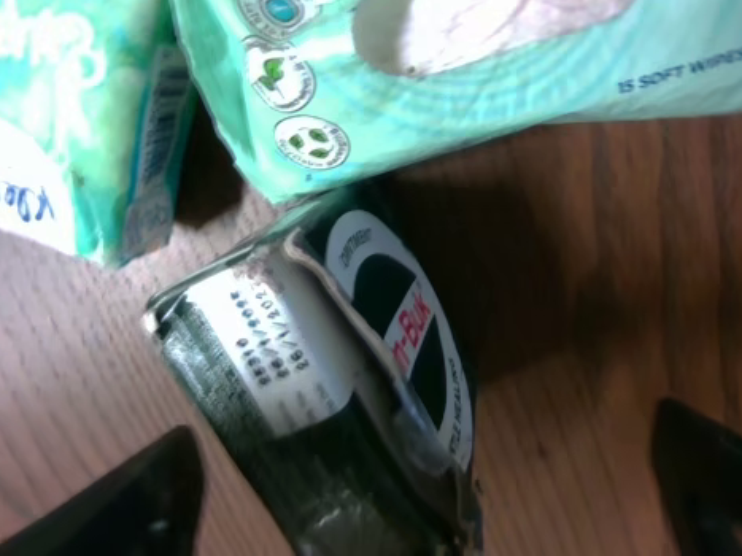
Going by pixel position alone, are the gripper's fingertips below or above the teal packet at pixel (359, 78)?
below
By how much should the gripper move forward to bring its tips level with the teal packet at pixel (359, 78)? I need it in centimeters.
1.7 centimeters
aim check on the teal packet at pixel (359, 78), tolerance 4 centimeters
no
